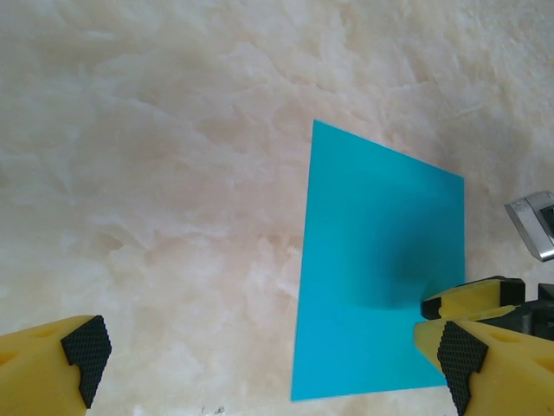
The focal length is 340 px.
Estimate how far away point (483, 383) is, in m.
0.077
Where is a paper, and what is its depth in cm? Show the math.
Pixel: (383, 233)
Edge pixels: (373, 390), (393, 150)
Apparent size = √((393 − 373)² + (390 − 150)²) = 241 px
Physical size ≈ 18.9 cm
Distance from the camera = focal length × physical size / apparent size = 340 × 18.9 / 241 = 26.7 cm
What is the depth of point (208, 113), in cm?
20.4
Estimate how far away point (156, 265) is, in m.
0.180
